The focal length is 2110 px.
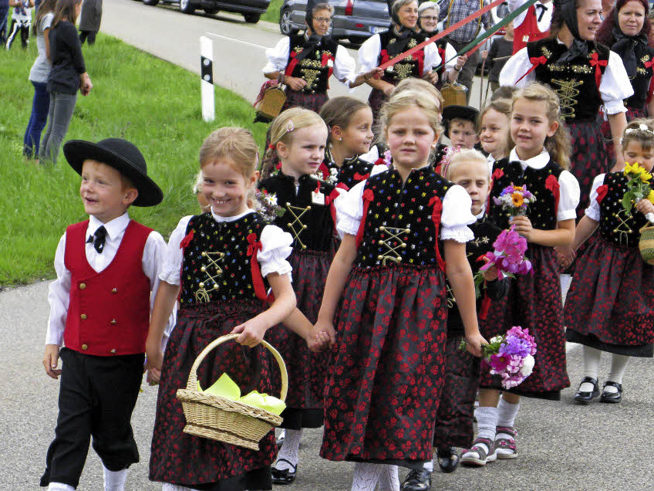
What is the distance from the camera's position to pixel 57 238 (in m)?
17.4

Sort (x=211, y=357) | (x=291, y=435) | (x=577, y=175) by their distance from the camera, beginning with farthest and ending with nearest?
(x=577, y=175) > (x=291, y=435) > (x=211, y=357)

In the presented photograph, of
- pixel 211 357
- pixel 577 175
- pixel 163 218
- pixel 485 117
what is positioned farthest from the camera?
pixel 163 218

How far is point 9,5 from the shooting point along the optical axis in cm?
3086

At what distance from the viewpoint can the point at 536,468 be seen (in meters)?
10.0

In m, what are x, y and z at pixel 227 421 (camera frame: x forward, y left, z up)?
(6.94, 0.33, -0.58)

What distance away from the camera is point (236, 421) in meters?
6.95

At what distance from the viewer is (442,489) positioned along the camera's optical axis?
9.33 m

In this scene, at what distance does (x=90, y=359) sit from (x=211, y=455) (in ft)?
2.40

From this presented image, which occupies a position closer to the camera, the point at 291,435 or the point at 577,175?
the point at 291,435

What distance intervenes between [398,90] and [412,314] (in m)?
2.89

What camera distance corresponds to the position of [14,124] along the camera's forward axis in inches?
914

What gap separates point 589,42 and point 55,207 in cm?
633

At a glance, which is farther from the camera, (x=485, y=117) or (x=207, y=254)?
(x=485, y=117)

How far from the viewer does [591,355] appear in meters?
12.3

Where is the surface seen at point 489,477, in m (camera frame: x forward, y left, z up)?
(9.68, -0.75, -1.06)

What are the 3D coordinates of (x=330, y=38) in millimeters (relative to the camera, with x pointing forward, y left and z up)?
(20016, -33, 1966)

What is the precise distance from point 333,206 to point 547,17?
7.81m

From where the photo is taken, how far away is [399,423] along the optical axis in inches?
313

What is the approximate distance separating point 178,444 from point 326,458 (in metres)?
0.84

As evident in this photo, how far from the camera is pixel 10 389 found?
11.7m

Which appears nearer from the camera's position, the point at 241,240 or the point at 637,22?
the point at 241,240

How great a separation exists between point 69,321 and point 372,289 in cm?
118
